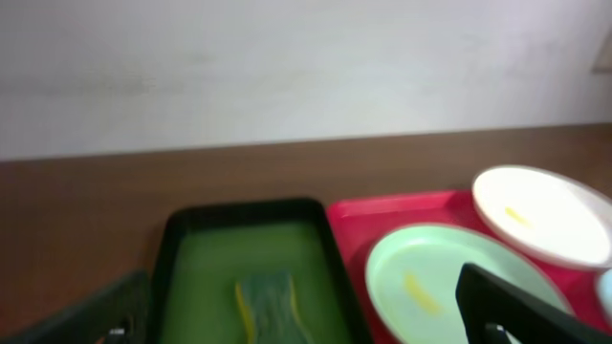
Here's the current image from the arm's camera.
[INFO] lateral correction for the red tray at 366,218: Right.
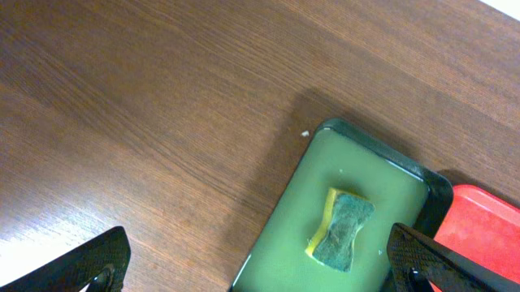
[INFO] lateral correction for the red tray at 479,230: Right.
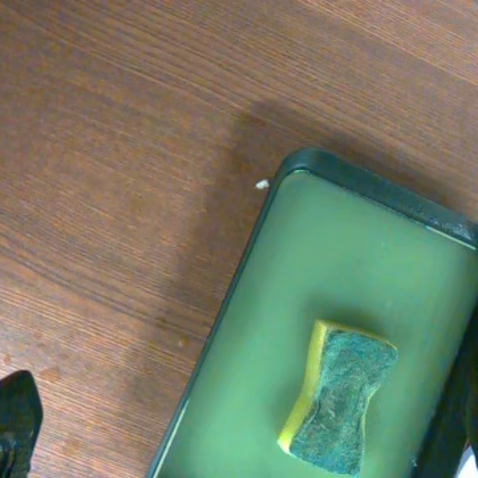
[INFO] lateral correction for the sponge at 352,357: Right.
